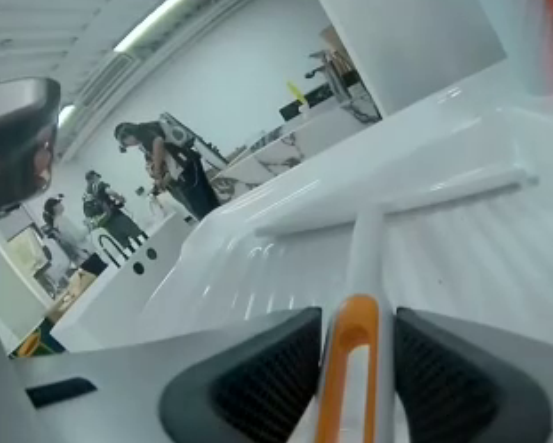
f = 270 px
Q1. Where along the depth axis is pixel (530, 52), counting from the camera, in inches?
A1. 4.3 in

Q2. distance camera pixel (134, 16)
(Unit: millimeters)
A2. 2542 mm

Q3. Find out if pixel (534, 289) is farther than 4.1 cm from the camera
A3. yes

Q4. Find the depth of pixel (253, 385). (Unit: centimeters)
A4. 7.8 cm

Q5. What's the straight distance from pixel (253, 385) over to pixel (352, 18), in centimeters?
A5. 42.2 cm

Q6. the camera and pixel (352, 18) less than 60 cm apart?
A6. yes

